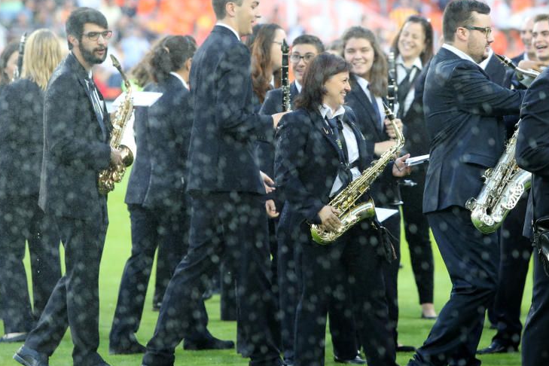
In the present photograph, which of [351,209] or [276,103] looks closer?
[351,209]

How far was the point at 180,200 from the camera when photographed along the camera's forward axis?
16.1 m

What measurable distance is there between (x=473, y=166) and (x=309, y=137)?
1.15 meters

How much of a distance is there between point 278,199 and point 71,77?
2.89 metres

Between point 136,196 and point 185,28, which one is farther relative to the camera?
point 185,28

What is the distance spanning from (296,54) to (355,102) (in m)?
1.25

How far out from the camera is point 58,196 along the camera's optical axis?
13.3 m

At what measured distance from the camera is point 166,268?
57.0 feet

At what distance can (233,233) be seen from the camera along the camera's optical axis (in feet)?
42.9

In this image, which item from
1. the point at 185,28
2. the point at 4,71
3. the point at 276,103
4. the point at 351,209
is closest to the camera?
the point at 351,209

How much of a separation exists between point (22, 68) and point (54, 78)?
287 centimetres

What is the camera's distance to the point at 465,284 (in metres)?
11.7

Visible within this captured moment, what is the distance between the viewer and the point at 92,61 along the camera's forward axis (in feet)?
44.7

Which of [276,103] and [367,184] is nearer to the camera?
[367,184]

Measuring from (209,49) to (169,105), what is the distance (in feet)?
9.29

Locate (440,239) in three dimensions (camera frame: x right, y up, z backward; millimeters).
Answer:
(916, -313, -11984)

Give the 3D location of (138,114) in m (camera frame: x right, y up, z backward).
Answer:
(-1.05, 0.53, -16.78)

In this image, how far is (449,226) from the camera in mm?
11897

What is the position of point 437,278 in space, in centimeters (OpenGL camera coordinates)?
(180, -105, -2393)

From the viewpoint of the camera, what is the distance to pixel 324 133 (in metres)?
12.7

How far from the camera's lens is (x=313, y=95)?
1277 cm

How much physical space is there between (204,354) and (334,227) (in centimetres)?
364

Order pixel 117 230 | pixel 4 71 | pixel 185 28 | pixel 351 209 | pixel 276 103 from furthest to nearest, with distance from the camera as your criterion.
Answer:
pixel 185 28 > pixel 117 230 > pixel 4 71 > pixel 276 103 > pixel 351 209
